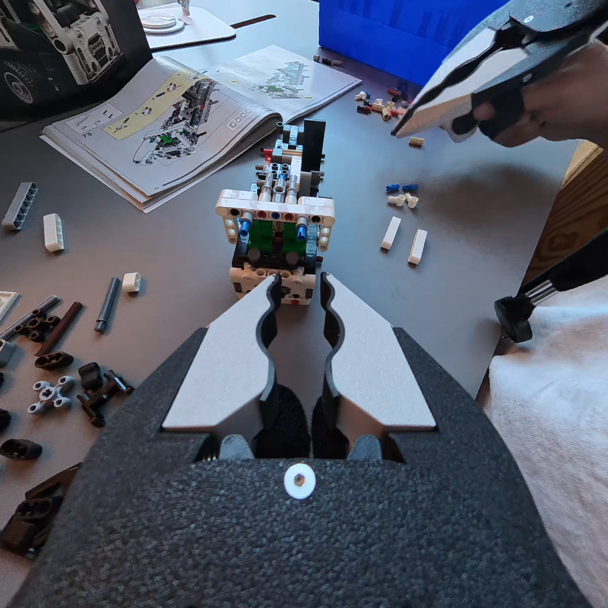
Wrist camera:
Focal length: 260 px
Between point (x=504, y=277) and the instruction booklet at (x=184, y=115), the one that comes first in depth is point (x=504, y=277).
The distance between the lens and point (x=554, y=126) is 25.3 cm.
The additional distance from the camera to point (x=337, y=134), beyond point (x=209, y=579), is 27.4 cm.
